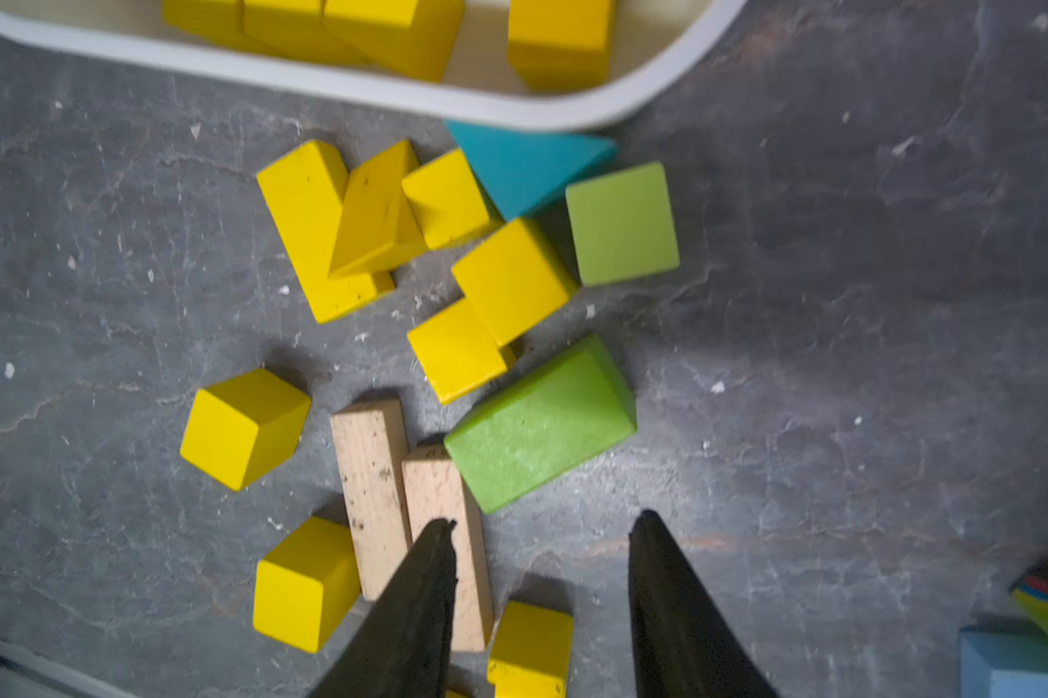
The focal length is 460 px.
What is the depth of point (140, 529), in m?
0.229
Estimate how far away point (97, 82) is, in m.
0.207
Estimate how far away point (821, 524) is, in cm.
16.6
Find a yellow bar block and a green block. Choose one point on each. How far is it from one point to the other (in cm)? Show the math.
Yellow bar block: pixel (396, 6), depth ≈ 14.2 cm
Green block: pixel (568, 411), depth ≈ 14.9 cm
Difference across the image ≈ 13.1 cm
Depth difference = 14.9 − 14.2 = 0.7 cm
Total distance = √(difference across the image² + depth difference²) = √(13.1² + 0.7²) = 13.1 cm
